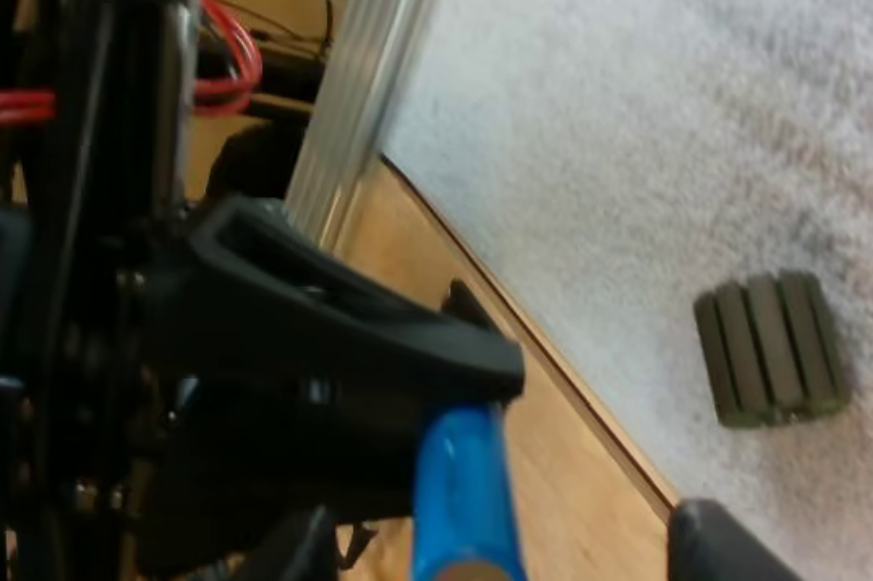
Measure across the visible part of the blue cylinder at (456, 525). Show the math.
True size ≈ 1.7 cm
Opposite edges: (415, 525), (515, 525)
Size in the image = 515 − 415 = 100 px
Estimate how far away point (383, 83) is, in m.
0.593
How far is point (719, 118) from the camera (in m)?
0.369
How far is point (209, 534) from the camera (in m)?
0.194
